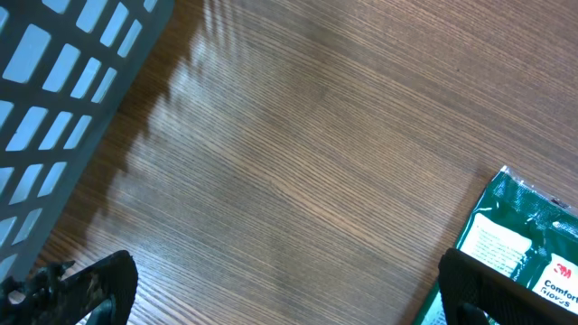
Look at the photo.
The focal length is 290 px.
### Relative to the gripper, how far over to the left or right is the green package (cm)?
19.9 cm right.

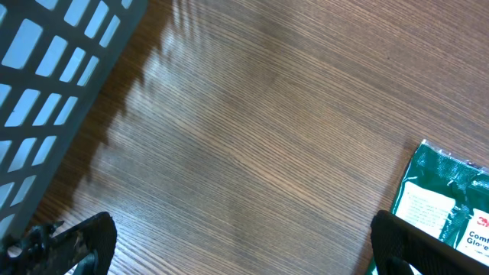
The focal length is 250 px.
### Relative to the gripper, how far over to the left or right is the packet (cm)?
19.7 cm right.

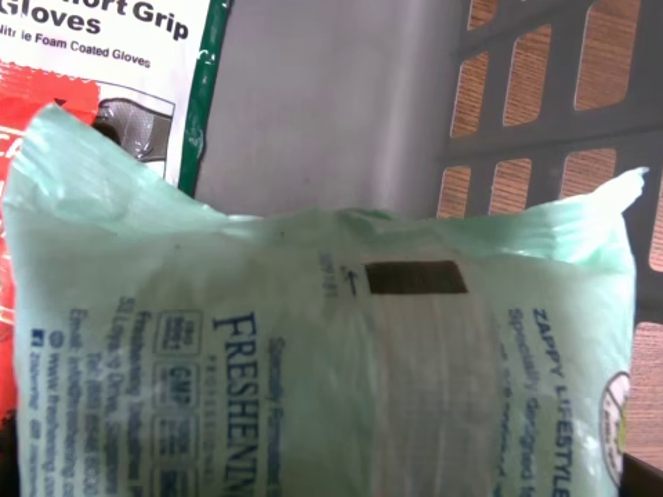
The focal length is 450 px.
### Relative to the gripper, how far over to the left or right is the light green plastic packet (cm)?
0.1 cm right.

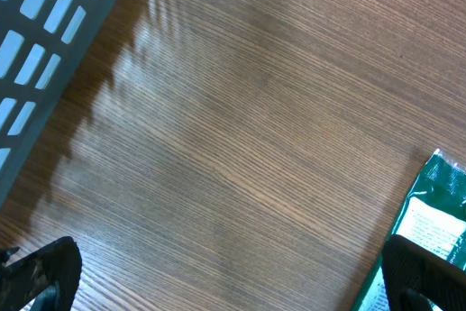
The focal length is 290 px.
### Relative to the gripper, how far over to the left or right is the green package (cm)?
19.7 cm right.

